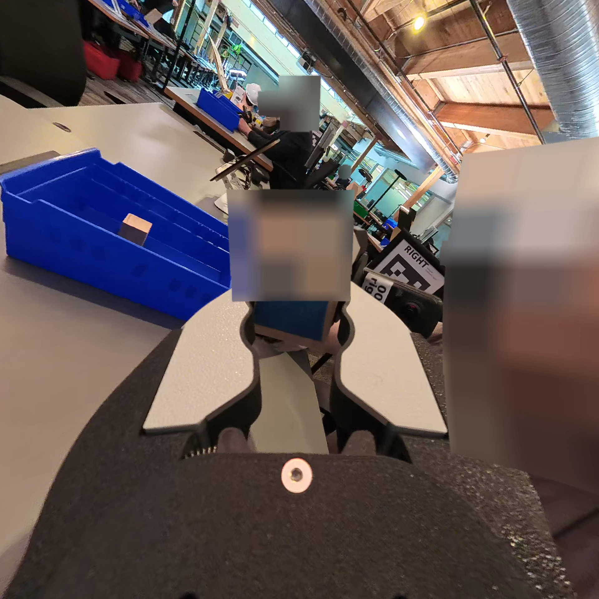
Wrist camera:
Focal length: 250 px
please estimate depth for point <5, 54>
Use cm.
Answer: ~80.0 centimeters
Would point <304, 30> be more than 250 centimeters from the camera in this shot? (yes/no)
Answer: yes
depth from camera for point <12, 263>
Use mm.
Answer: ~305 millimeters
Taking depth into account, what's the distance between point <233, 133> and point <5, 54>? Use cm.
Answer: ~118.3 centimeters
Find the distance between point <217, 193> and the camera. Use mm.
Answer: ~1020 millimeters
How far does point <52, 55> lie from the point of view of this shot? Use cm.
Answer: ~95.8 centimeters
